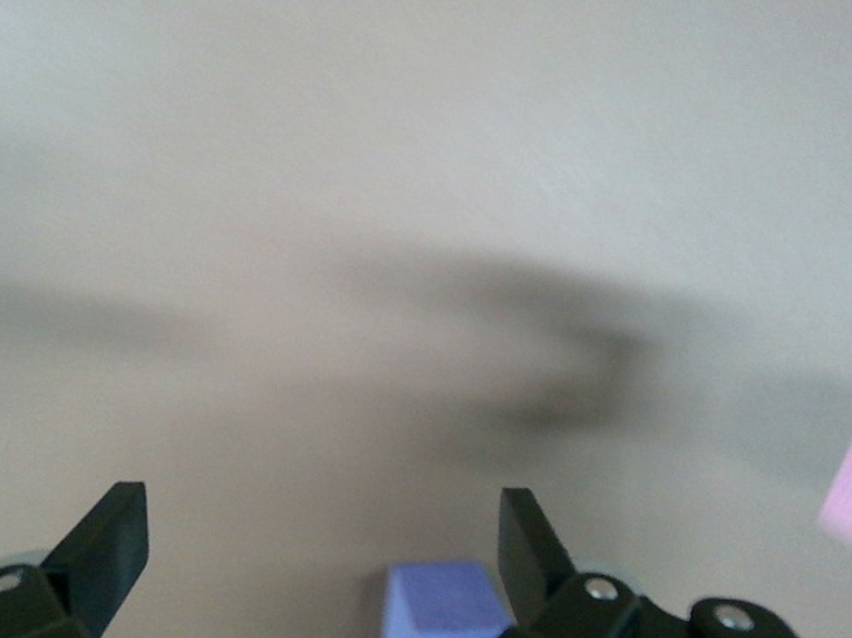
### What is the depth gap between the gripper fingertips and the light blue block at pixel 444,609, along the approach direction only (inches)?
Around 6.5 in forward.

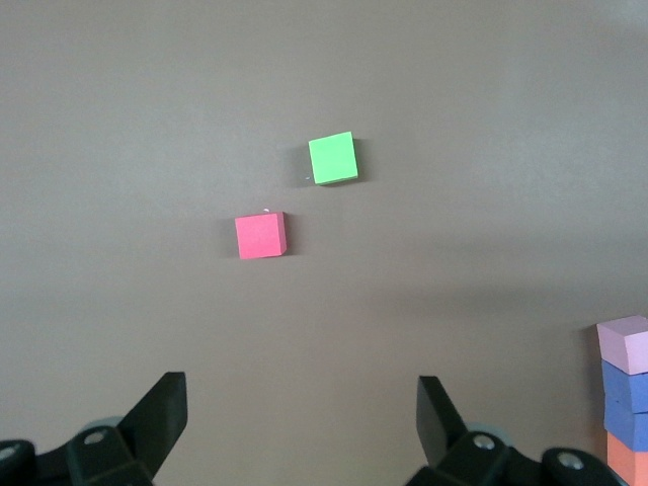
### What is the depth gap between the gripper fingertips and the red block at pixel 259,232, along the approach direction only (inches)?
Around 15.6 in forward.

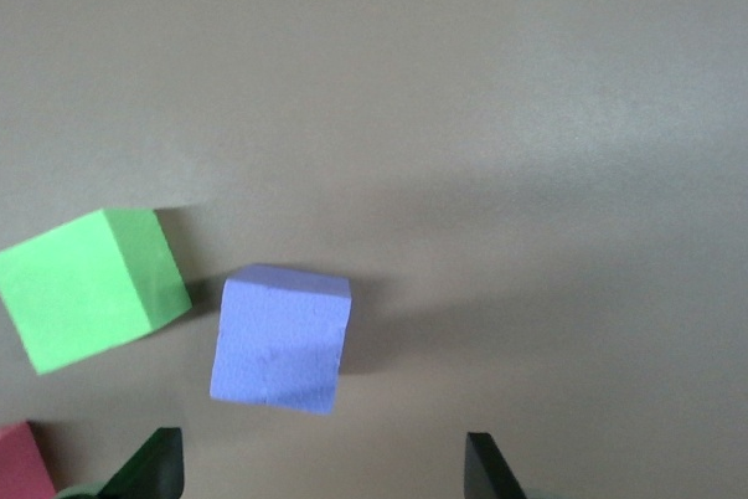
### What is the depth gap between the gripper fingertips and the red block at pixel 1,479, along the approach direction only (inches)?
Around 3.5 in forward.

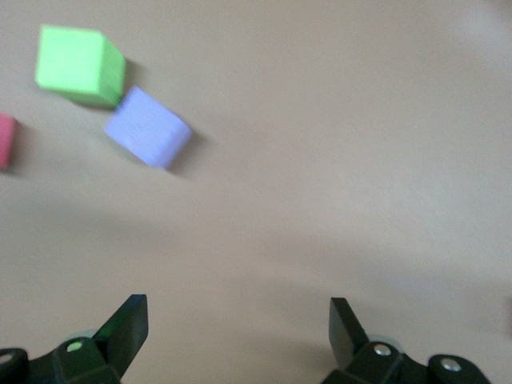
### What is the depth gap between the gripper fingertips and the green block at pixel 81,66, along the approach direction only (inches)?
Around 6.5 in forward.

